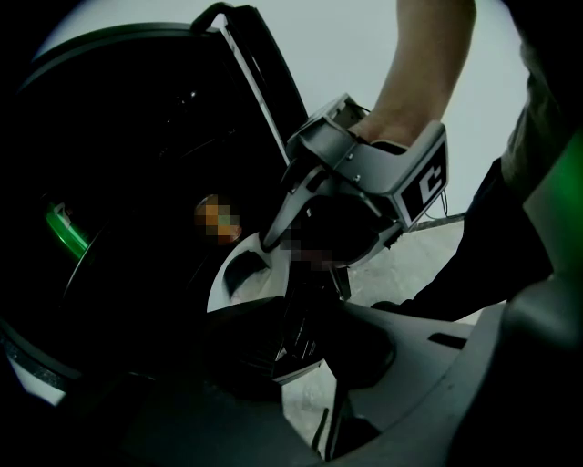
Prompt: Let me know the depth of the spot at pixel column 388, row 191. Report lengths in centimetres.
Response: 7.0 cm

Prompt: Looking at this photo, what's the depth of the spot at pixel column 280, row 227? Report lengths in centimetres.
Response: 13.8 cm

Prompt: depth from camera for the spot at pixel column 381, row 171
Report lengths in centimetres.
Response: 7.6 cm

Prompt: Does the spot at pixel column 327, row 120 lie farther from the camera than the spot at pixel column 392, row 267?
Response: no

Prompt: distance camera the spot at pixel column 391, row 278
Report lengths in centimetres.
Response: 68.8 cm

Prompt: need distance the spot at pixel column 327, row 120 to the spot at pixel column 388, row 191
Report lengths in centimetres.
Response: 8.3 cm

Prompt: I want to know how far the spot at pixel column 392, row 267 is from the spot at pixel column 381, row 171. Report lengths in centimetres.
Response: 88.3 cm

Prompt: Camera-to-spot at pixel column 283, row 230 range? Report lengths in centimetres.
Response: 14.0 cm

